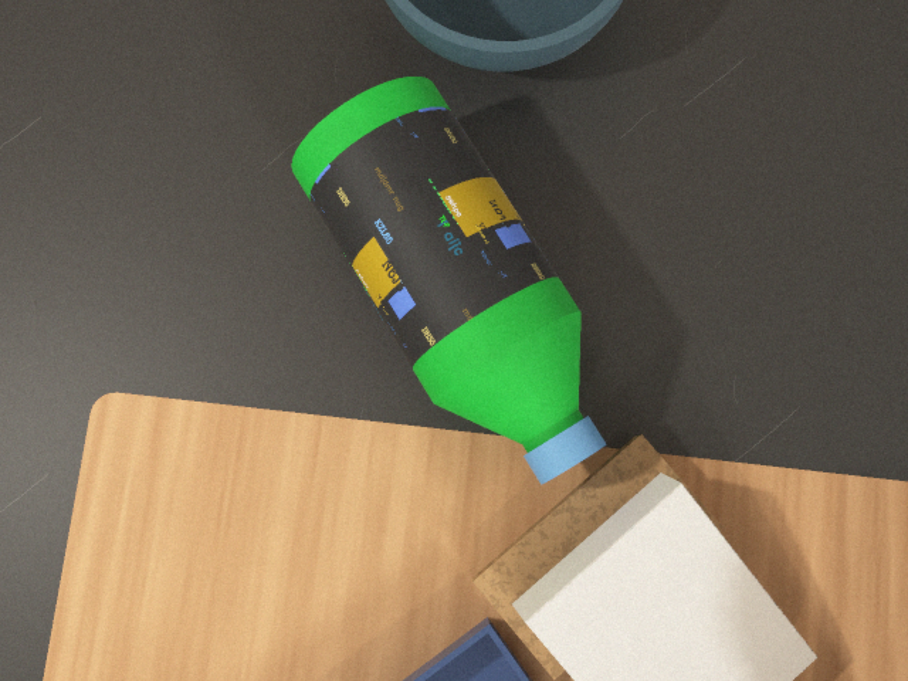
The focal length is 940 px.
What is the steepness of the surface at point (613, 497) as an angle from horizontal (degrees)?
Around 0°.

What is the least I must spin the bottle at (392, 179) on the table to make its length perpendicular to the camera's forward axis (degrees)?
Around 59°.

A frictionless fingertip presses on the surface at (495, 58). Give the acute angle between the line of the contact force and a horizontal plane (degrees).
Around 2°.

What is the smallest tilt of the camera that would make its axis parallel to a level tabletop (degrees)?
Around 81°.

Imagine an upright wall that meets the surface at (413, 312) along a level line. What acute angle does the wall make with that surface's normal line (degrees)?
Around 44°.

